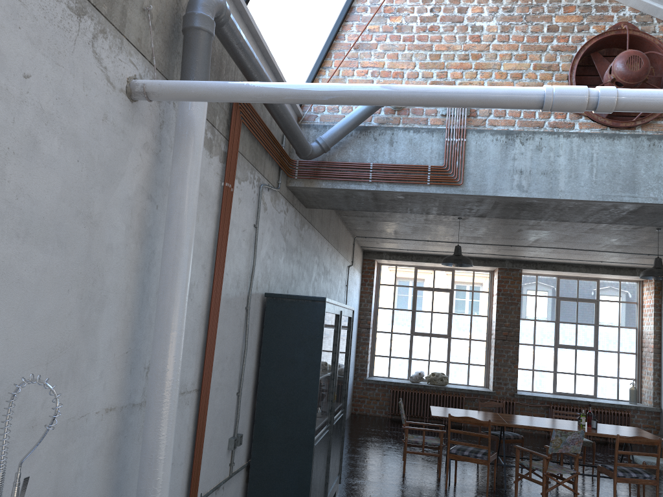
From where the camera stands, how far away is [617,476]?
7.18m

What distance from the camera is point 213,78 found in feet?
12.4

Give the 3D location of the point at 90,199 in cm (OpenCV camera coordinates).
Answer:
(-104, -21, 247)

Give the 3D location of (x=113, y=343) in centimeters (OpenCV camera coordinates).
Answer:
(-104, 45, 273)

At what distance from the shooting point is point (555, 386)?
13762 mm

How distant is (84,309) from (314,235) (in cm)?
525

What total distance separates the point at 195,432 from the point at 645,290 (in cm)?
1276

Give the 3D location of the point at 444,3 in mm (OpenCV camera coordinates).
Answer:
(1186, -2573, 6027)

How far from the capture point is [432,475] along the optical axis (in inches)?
330

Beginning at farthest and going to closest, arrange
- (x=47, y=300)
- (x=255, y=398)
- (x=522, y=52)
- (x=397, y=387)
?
(x=397, y=387) → (x=522, y=52) → (x=255, y=398) → (x=47, y=300)

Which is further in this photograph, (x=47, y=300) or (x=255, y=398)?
(x=255, y=398)

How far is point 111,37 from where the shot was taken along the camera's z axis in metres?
2.55

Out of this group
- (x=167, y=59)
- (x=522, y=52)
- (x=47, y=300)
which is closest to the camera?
(x=47, y=300)

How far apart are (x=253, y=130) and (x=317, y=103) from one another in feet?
6.72

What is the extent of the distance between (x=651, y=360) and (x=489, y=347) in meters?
3.51

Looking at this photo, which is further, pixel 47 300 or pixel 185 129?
pixel 185 129

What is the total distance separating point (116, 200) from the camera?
106 inches

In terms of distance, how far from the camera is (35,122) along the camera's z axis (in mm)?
2093

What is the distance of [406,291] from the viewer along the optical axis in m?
14.6

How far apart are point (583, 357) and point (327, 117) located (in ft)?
34.9

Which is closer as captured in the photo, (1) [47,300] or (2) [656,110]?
(1) [47,300]

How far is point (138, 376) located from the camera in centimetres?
300

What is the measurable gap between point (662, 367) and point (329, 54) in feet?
35.8
